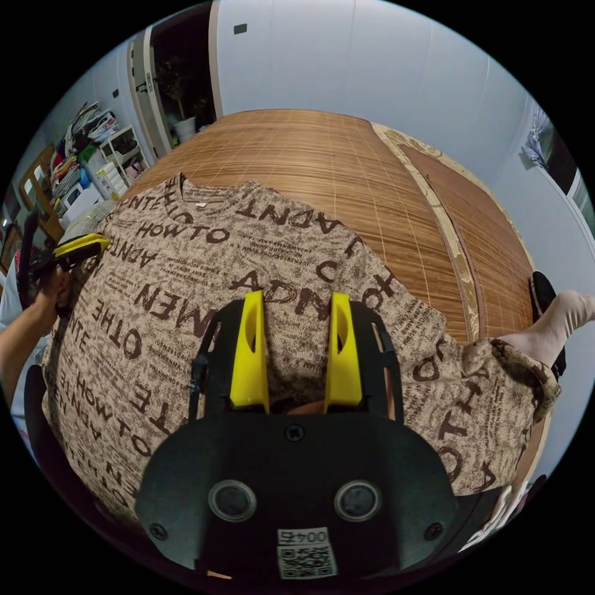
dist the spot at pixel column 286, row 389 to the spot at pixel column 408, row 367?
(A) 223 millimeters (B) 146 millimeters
(B)
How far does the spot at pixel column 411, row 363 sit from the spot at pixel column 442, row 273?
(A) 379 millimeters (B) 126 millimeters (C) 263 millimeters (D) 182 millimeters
(D)
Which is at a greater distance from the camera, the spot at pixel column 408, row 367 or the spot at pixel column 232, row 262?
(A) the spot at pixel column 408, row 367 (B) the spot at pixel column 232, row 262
(B)
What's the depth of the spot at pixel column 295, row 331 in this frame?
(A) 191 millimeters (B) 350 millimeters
(A)
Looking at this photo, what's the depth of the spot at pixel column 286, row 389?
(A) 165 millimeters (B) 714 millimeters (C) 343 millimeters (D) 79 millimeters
(A)
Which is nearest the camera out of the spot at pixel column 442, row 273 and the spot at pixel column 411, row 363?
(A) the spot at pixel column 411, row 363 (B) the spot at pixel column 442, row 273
(A)
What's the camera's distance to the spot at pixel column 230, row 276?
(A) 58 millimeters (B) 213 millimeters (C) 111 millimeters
(B)
